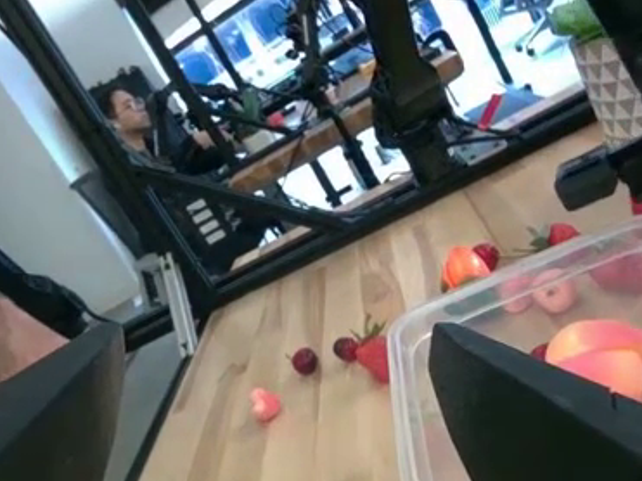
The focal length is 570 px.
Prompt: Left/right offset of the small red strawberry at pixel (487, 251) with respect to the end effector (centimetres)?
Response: About 20.8 centimetres right, I think.

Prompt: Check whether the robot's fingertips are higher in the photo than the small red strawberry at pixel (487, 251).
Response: No.

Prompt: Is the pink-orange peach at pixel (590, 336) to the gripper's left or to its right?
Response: The pink-orange peach at pixel (590, 336)? right.

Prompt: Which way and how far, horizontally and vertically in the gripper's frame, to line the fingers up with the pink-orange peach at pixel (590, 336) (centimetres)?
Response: Move the gripper 17.0 centimetres right and 8.5 centimetres down.

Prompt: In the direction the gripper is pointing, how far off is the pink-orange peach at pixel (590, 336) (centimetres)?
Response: 15.9 centimetres.

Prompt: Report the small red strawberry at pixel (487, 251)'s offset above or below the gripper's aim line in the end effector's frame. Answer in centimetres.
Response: It's 11.6 centimetres down.

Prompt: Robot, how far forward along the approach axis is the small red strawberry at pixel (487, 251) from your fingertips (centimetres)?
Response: About 36.9 centimetres, forward only.

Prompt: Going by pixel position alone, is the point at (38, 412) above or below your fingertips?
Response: In the photo, the point at (38, 412) is below the fingertips.

